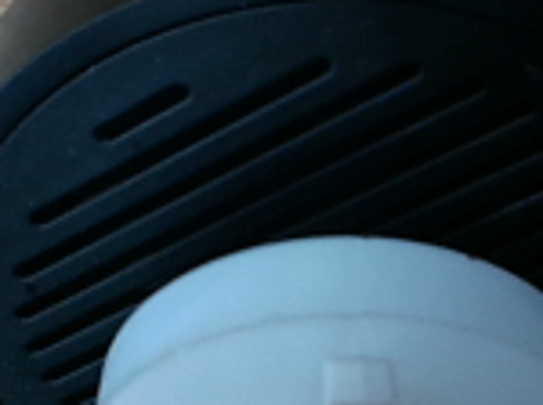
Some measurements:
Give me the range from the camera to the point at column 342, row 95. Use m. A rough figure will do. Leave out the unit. 0.14
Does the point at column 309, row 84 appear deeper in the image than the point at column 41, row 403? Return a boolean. false
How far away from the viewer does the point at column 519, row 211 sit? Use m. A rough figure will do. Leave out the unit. 0.15
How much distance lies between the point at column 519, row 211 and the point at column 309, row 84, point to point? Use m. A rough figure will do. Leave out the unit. 0.04
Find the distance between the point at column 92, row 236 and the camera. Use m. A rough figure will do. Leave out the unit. 0.15
